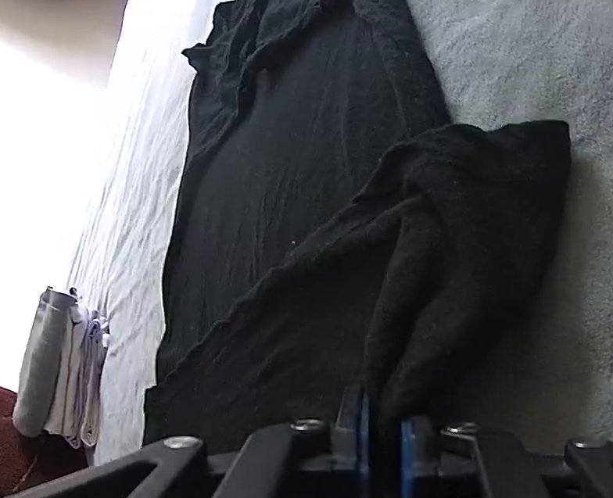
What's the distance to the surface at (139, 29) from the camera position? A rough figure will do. Around 143 cm.
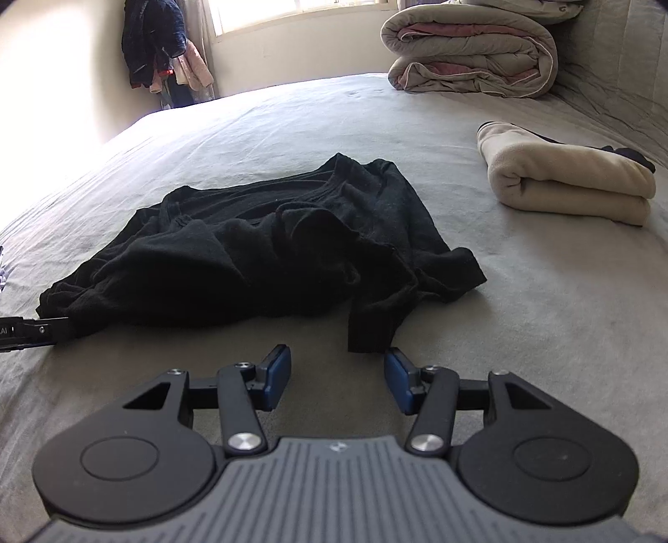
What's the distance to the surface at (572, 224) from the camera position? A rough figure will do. Around 23 cm.
